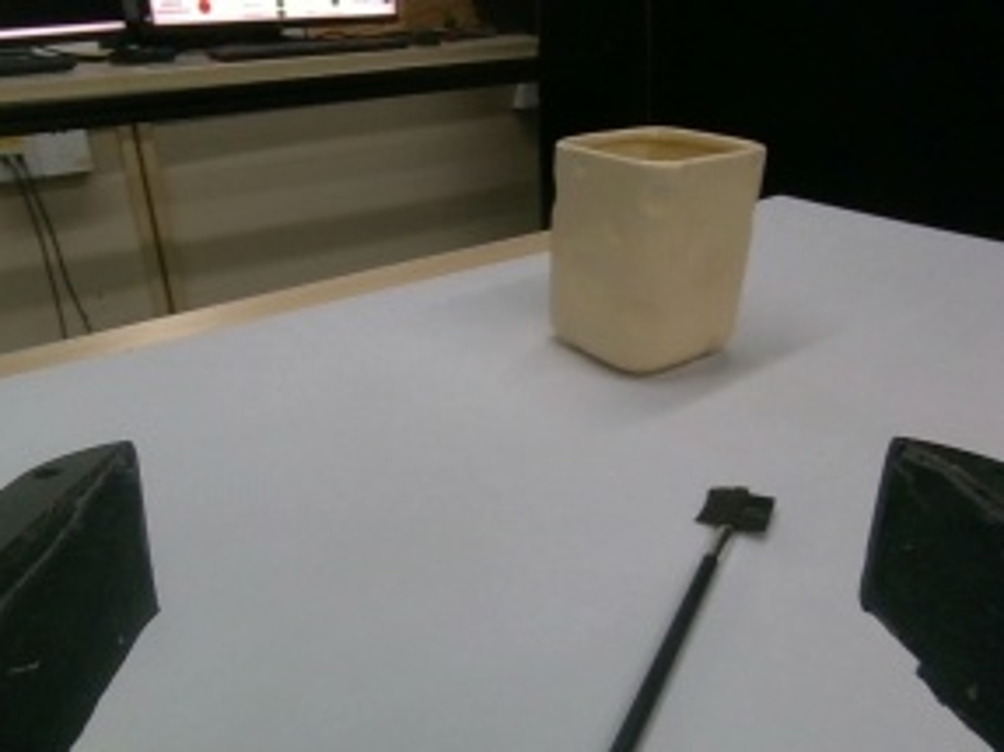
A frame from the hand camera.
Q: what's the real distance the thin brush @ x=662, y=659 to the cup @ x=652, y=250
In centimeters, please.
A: 20.2 cm.
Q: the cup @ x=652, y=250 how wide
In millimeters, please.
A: 99 mm.
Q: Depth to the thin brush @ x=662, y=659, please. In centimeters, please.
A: 22.8 cm.
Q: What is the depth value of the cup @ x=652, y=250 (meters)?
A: 0.356 m.
